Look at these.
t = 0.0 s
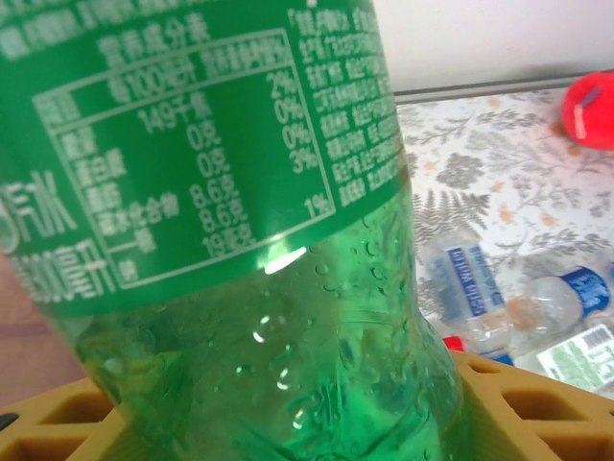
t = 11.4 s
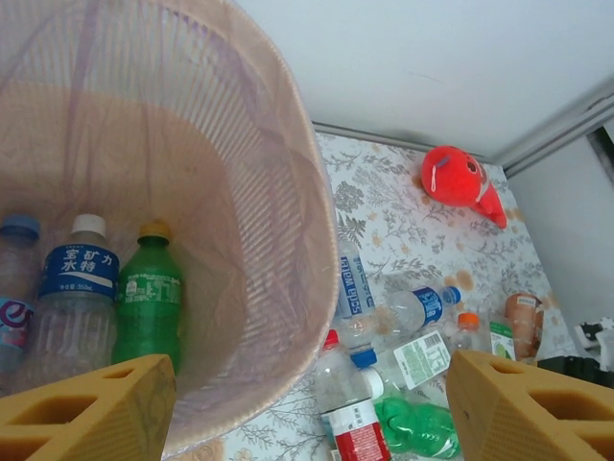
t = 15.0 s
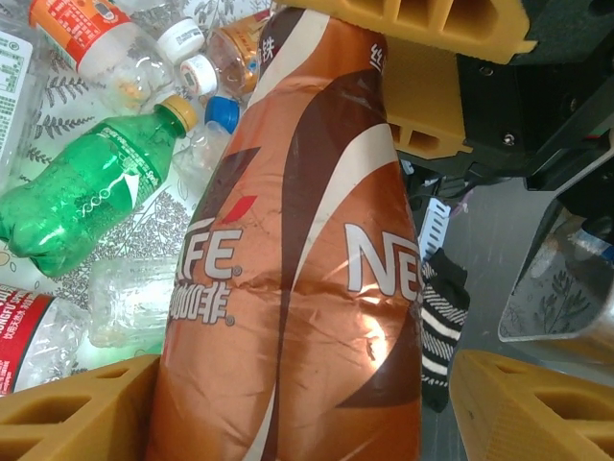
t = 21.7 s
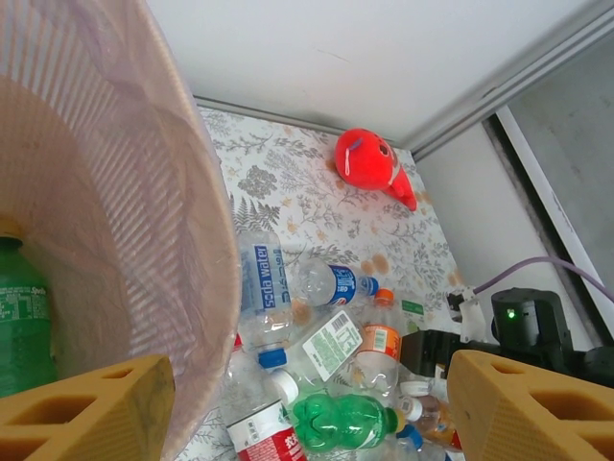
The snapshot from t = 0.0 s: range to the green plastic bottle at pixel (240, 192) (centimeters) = 5.2
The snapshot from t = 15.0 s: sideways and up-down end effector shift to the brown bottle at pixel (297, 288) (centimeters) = 0.3 left; 3.4 up
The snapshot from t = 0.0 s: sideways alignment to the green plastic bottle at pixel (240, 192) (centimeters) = 1.0 left
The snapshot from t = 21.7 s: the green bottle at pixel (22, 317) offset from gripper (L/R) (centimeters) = 21.9 left
